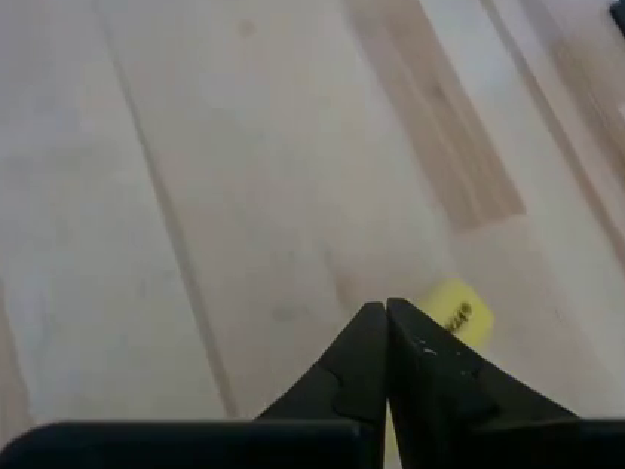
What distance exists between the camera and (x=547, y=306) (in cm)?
17.6

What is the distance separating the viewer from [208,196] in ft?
0.51

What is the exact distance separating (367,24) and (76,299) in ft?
0.51

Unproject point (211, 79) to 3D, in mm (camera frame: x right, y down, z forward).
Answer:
(-35, -54, 171)

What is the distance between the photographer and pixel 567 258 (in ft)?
0.61

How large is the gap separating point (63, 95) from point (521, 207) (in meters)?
0.17

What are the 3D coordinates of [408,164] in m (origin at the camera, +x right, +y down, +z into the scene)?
(0.037, -0.027, 0.182)

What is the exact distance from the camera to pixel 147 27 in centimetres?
17.2

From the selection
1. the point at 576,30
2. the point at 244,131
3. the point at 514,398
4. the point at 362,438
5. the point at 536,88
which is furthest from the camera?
the point at 576,30

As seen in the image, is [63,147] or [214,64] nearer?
[63,147]

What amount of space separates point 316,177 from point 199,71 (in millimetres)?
55

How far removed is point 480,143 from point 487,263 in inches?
2.11

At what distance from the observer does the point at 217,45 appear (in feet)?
0.58

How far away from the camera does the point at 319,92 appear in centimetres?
18.3

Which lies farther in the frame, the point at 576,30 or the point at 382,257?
the point at 576,30

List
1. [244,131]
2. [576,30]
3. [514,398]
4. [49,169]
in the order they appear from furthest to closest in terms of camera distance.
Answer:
[576,30] > [244,131] > [49,169] > [514,398]

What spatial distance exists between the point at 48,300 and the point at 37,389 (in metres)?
0.02

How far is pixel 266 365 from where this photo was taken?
5.55 inches

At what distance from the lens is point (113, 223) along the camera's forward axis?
0.14 m

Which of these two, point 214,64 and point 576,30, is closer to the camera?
point 214,64

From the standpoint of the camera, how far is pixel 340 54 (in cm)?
19.3

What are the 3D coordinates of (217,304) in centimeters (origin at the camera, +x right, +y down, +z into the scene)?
(-2.8, 2.1, 14.4)

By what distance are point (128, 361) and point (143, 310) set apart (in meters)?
0.01
